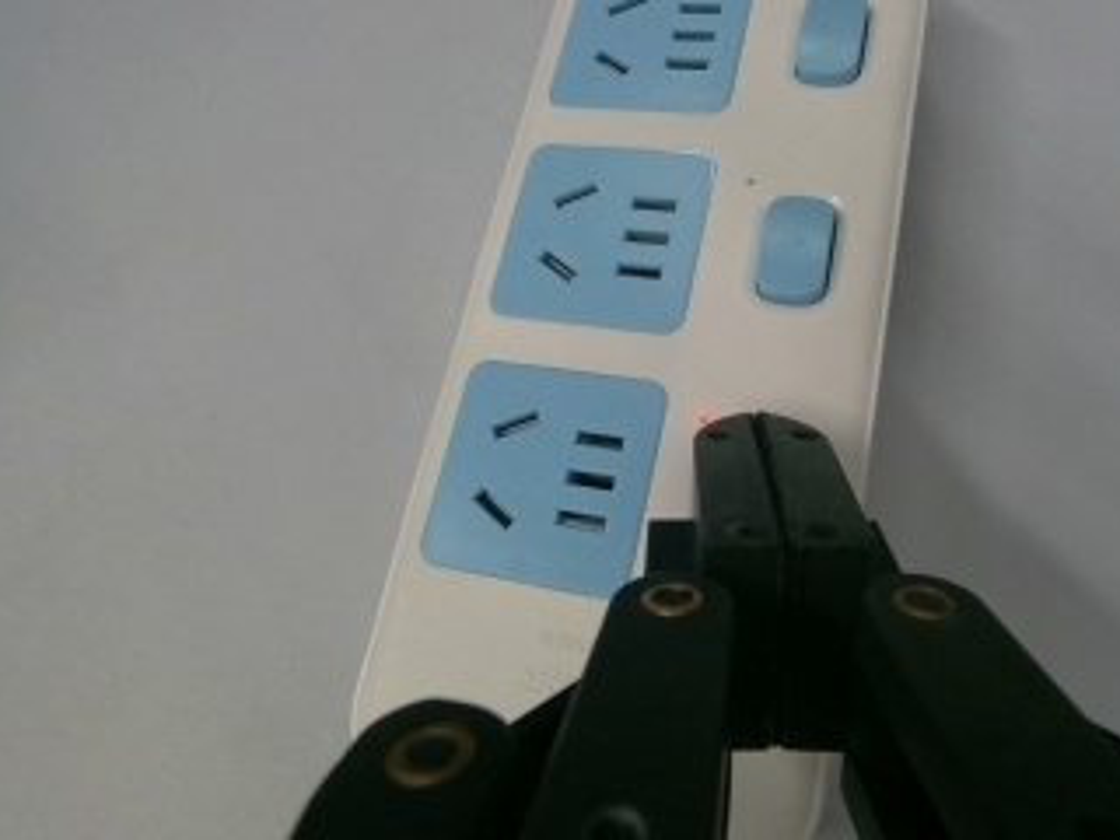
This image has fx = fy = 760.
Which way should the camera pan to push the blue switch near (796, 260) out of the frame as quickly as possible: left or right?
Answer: Left.
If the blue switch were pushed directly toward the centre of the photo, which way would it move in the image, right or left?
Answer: Left.
